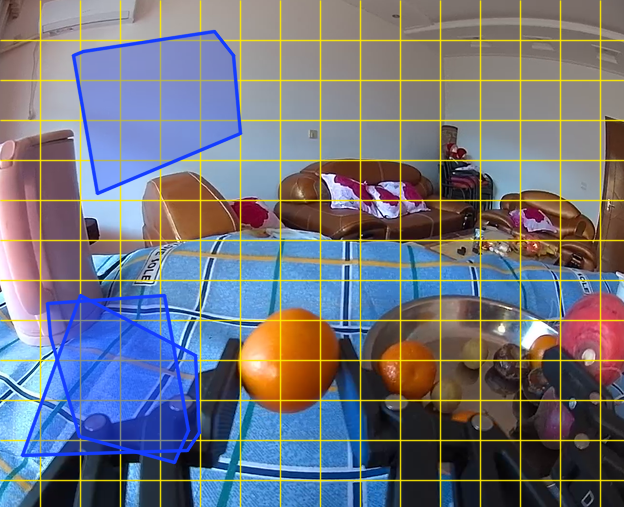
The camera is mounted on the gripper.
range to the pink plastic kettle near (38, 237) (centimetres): 19
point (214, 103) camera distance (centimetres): 215
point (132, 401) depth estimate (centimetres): 18
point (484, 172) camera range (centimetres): 368
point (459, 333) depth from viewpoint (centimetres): 28
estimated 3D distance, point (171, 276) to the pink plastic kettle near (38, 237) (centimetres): 16
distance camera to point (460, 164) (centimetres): 358
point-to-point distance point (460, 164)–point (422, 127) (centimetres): 74
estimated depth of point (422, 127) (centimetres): 371
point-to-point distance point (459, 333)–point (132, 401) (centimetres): 32
